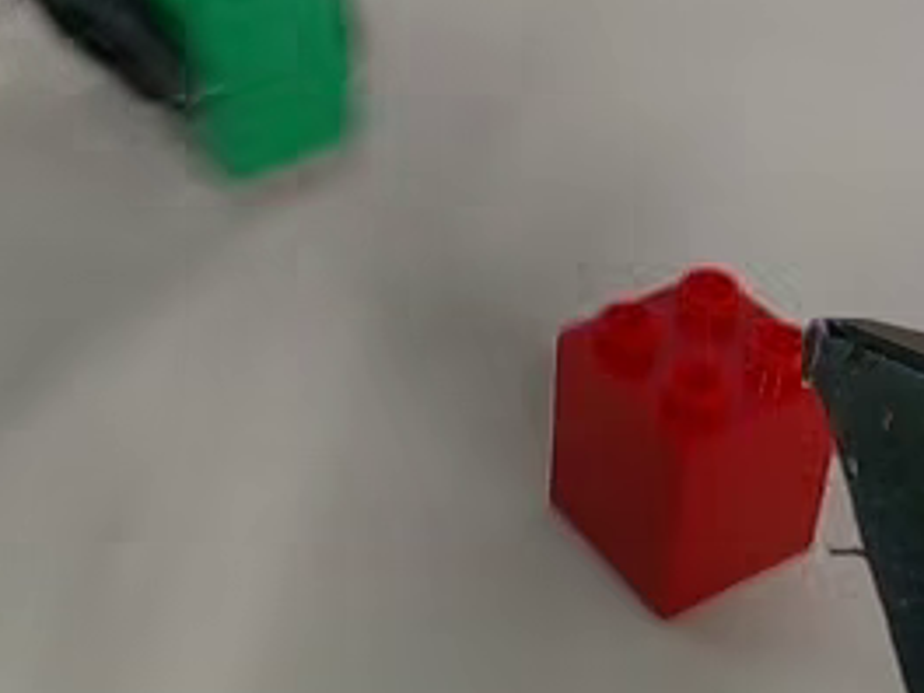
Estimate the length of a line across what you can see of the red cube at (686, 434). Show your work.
Actual span ≈ 4.9 cm
Endpoints: (619, 299), (757, 575)
Apparent span = √((757 - 619)² + (575 - 299)²) = 309 px
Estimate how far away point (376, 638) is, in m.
0.216
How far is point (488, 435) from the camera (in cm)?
25.0
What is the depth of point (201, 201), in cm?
31.7
